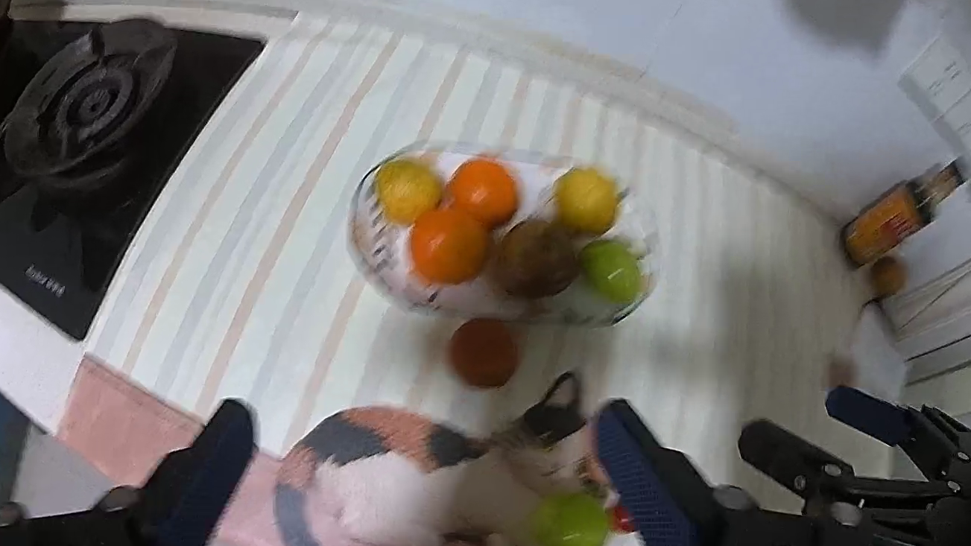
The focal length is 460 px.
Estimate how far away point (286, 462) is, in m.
0.326
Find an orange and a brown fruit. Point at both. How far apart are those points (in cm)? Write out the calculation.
Orange: at (450, 243), depth: about 33.6 cm
Brown fruit: at (537, 256), depth: about 33.6 cm
Difference across the image: about 6.6 cm
Depth difference = 33.6 - 33.6 = 0.0 cm
Straight-line distance = sqrt(difference across the image^2 + depth difference^2) = sqrt(6.6^2 + 0.0^2) = 6.6 cm
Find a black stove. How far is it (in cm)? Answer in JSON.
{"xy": [90, 115], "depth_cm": 41.1}
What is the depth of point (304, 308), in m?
0.373
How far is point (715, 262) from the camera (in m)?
0.421
